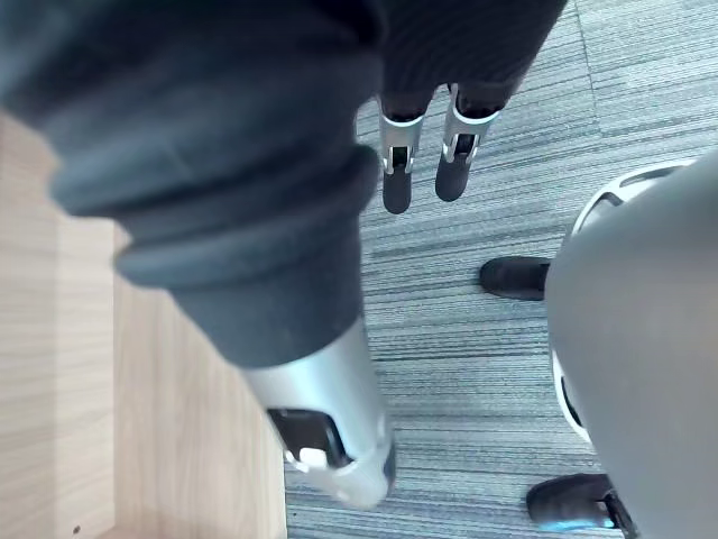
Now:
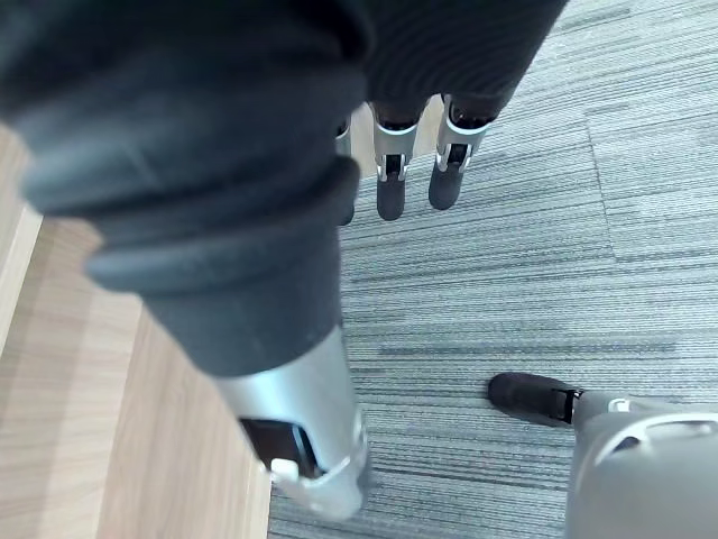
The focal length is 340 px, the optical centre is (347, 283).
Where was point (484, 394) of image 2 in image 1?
[475, 281]
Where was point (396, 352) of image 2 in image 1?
[388, 253]
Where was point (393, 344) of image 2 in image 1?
[384, 246]
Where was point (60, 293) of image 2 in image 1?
[21, 223]
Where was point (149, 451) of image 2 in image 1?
[153, 374]
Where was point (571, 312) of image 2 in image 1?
[558, 193]
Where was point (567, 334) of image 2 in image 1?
[554, 214]
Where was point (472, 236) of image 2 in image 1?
hidden
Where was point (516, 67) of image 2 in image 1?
on the gripper
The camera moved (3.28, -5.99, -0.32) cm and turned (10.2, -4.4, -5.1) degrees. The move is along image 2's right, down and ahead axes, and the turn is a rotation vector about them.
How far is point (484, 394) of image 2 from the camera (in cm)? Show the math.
In image 1: (475, 281)
Lens distortion: small
Corrected for the turn = (475, 281) rotated by (-10.2, 4.4, 5.1) degrees = (505, 356)
Parallax in y = 356 - 394 = -38 px
Pixels from centre = 356 - 283 = 73 px
Depth = (focal length × move down - pixels from centre × move ahead) / parallax = (340 × (-5.99) - 73 × (-0.32)) / (-38) = (-2036.6 - (-23.36)) / (-38) = -2013.24 / (-38) = 53.0 cm
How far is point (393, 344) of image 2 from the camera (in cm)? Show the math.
In image 1: (384, 246)
Lens distortion: small
Corrected for the turn = (384, 246) rotated by (-10.2, 4.4, 5.1) degrees = (411, 311)
Parallax in y = 311 - 344 = -33 px
Pixels from centre = 311 - 283 = 28 px
Depth = (focal length × move down - pixels from centre × move ahead) / parallax = (340 × (-5.99) - 28 × (-0.32)) / (-33) = (-2036.6 - (-8.96)) / (-33) = -2027.64 / (-33) = 61.4 cm
